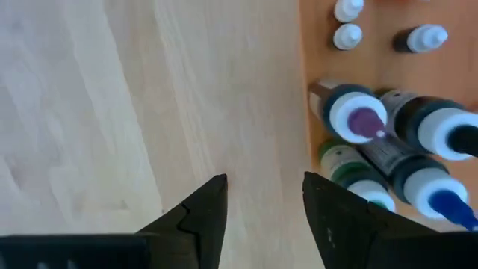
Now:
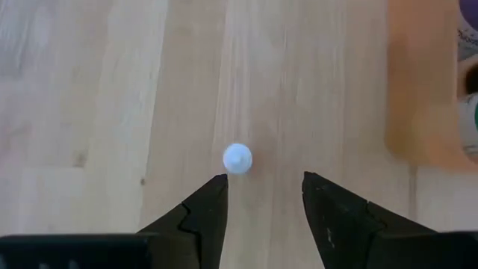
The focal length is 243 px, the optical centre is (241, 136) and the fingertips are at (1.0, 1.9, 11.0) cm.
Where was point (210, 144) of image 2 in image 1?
[195, 180]
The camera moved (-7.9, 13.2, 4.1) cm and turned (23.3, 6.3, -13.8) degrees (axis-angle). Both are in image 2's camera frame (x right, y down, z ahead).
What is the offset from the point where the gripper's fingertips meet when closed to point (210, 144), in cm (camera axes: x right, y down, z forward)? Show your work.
Match in image 1: (195, 180)
Lens distortion: small
Without the rotation = (195, 180) rotated by (-23.3, -6.3, 13.8) degrees = (131, 280)
Shift in y = 280 - 144 = 136 px
Pixels from centre = 280 - 136 = 144 px
Depth = (focal length * move down - pixels from centre * move ahead) / shift = (243 * 13.2 - 144 * 4.1) / 136 = (3207.6 - 590.4) / 136 = 2617.2 / 136 = 19.2 cm
Right of the camera = (x - centre x) * depth / focal length = (210 - 241) * 19.2 / 243 = -2.4 cm
Down from the camera = (y - centre y) * depth / focal length = (144 - 136) * 19.2 / 243 = 0.6 cm
Offset = (right, down, depth) - fingertips = (-2.4, 0.6, 19.2) - (1.0, 1.9, 11.0) = (-3.4, -1.3, 8.2) cm
Between the fingers? no
